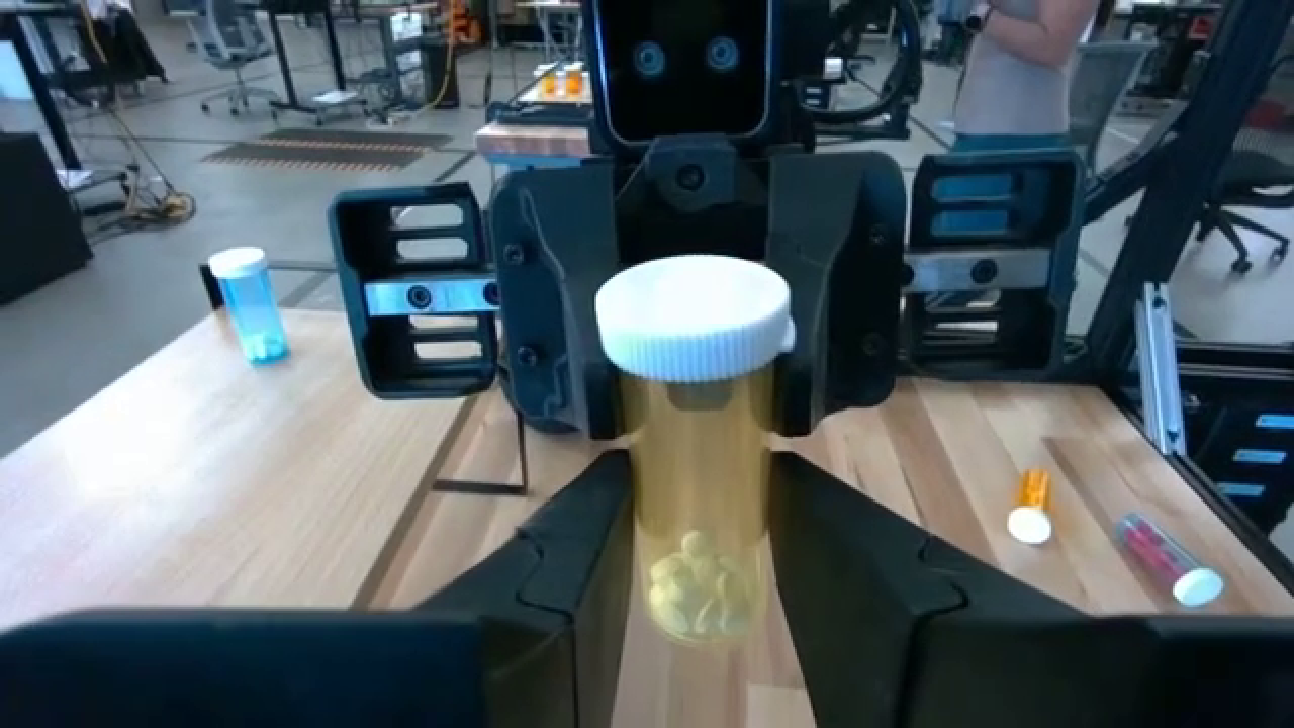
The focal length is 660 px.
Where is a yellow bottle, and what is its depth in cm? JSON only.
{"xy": [698, 456], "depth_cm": 9.1}
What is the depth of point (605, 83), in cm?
17.6
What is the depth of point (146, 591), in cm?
23.8
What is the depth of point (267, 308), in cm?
37.0
